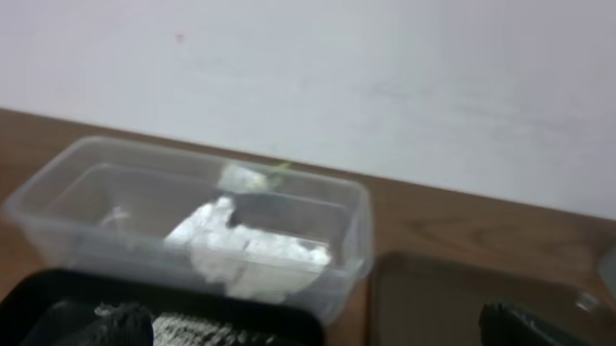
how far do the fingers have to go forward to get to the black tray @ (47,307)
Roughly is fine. 0.18 m.
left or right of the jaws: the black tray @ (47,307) Left.
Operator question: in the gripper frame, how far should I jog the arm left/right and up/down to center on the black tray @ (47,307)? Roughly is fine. Left by 0.25 m, down by 0.17 m.
